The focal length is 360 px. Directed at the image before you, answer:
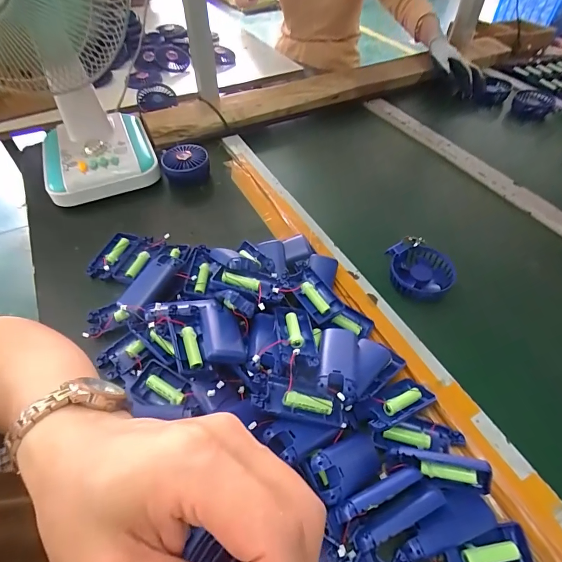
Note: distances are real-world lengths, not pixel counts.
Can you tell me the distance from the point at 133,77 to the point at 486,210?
2.673ft

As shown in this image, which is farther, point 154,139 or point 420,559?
point 154,139

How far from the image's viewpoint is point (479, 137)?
92.4cm

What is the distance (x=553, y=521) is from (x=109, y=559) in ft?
1.329

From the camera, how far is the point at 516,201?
641 mm

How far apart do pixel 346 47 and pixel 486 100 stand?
0.518 meters

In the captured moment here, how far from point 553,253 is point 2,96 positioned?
1.009 metres

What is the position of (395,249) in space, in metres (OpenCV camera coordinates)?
(0.170, -0.047, 0.530)

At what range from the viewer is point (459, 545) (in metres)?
0.329

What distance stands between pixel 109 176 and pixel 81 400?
1.753 ft

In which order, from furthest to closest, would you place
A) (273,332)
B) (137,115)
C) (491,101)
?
(491,101), (137,115), (273,332)

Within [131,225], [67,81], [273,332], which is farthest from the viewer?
[131,225]

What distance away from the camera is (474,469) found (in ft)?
1.087

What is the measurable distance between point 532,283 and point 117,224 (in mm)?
731

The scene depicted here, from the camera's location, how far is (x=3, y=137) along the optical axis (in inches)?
27.95

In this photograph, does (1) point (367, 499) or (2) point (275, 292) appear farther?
(2) point (275, 292)

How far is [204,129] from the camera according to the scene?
2.448 ft

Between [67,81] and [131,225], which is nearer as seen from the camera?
[67,81]

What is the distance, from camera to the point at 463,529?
33.1 cm

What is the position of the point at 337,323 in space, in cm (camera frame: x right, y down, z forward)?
(7.4, 5.6, 46.9)

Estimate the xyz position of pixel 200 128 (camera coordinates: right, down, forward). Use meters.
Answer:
(-0.167, -0.317, 0.741)

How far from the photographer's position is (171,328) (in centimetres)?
40.9

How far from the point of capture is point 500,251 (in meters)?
0.668
